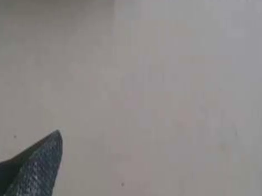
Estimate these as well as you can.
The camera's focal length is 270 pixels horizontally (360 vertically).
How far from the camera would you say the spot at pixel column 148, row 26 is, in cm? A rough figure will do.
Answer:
About 40 cm
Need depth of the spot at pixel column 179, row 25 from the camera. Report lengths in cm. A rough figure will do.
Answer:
About 39 cm
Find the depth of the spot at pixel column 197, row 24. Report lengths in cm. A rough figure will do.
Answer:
About 39 cm
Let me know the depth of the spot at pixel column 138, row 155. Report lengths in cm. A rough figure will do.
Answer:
About 47 cm
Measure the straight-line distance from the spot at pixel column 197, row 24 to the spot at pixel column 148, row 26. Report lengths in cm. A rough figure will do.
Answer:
About 7 cm
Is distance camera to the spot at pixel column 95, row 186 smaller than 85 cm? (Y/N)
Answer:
Y
